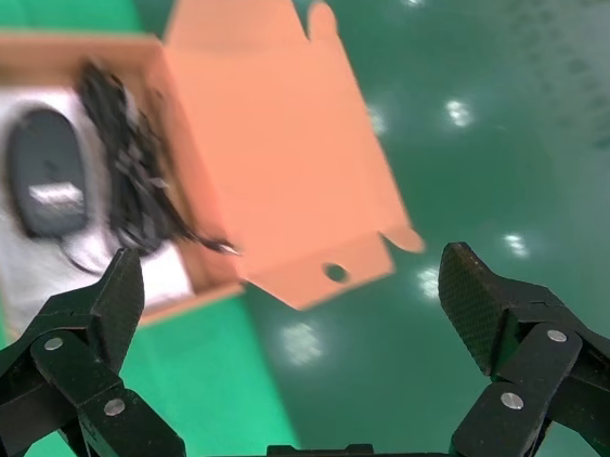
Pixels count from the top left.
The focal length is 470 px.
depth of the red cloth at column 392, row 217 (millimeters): not in this picture
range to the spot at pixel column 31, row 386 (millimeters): 90
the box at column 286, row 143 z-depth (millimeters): 437
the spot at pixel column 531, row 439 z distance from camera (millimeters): 77
